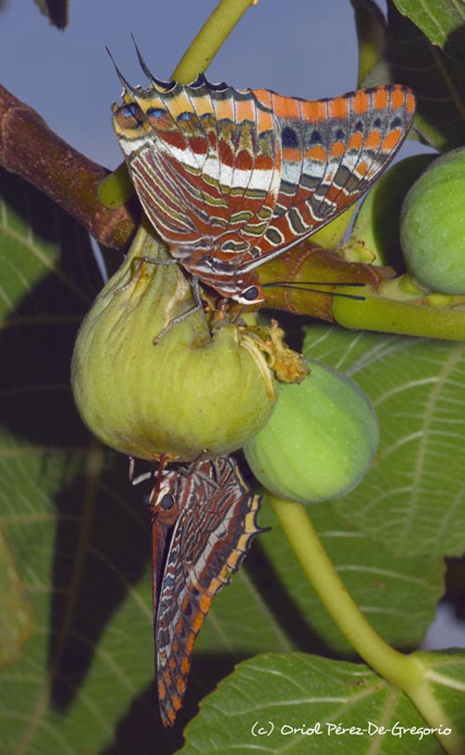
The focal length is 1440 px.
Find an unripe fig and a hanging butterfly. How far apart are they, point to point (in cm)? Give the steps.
Unripe fig: pixel (166, 371), depth ≈ 26.8 cm
Hanging butterfly: pixel (252, 168), depth ≈ 26.6 cm
Difference in the image plane ≈ 4.1 cm
Depth difference = 26.8 − 26.6 = 0.2 cm
Total distance = √(difference in the image plane² + depth difference²) = √(4.1² + 0.2²) = 4.1 cm
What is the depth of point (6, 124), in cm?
35.4
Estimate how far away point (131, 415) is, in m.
0.27
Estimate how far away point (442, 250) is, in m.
0.29
